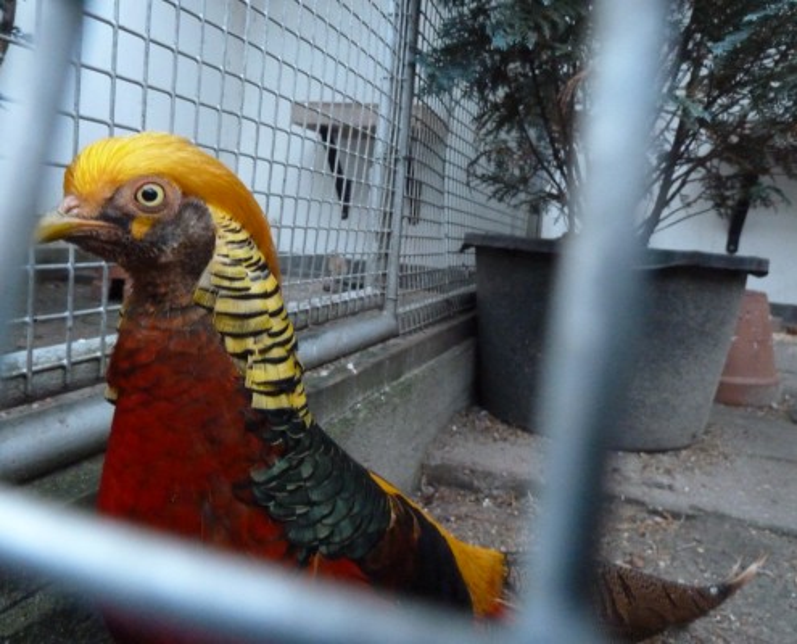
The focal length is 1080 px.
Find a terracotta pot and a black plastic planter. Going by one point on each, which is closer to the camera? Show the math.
Terracotta pot: pixel (751, 358), depth ≈ 215.3 cm
Black plastic planter: pixel (659, 356), depth ≈ 172.6 cm
Comparison: 172.6 < 215.3
Answer: black plastic planter
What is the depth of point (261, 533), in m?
0.946
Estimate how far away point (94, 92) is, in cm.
108.2
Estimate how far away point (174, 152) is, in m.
0.928
